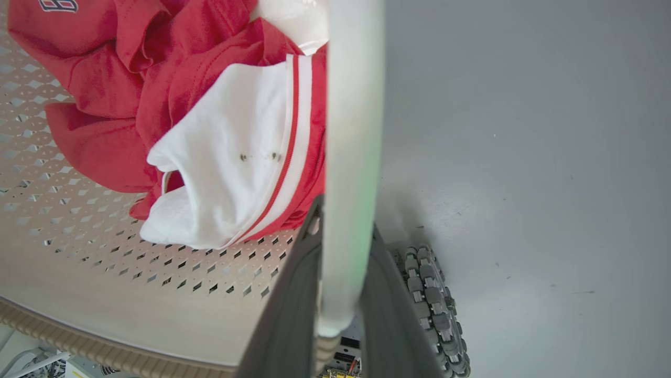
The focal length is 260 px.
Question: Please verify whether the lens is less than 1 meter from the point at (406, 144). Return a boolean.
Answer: true

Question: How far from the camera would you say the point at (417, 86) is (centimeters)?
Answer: The camera is 42.0 centimeters from the point at (417, 86).

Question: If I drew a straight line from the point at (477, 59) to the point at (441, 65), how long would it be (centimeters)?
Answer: ~5.3 centimeters

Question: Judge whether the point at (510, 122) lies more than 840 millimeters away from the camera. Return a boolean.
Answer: false

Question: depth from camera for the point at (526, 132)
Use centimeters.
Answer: Looks like 40.1 centimeters.

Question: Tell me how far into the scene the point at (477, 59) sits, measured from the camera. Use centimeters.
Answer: 38.5 centimeters, roughly.

